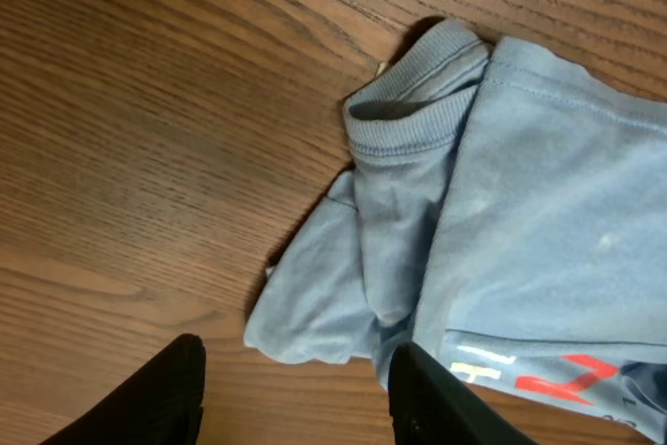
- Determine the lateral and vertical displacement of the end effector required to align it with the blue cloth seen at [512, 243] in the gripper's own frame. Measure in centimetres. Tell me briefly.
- Move 9.7 cm right and 3.1 cm down.
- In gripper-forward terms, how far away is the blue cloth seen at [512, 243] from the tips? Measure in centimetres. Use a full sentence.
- The remaining forward travel before the fingers are even with the blue cloth seen at [512, 243] is 9.9 cm.
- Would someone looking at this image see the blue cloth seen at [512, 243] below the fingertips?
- No.
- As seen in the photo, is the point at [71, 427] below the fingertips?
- Yes.
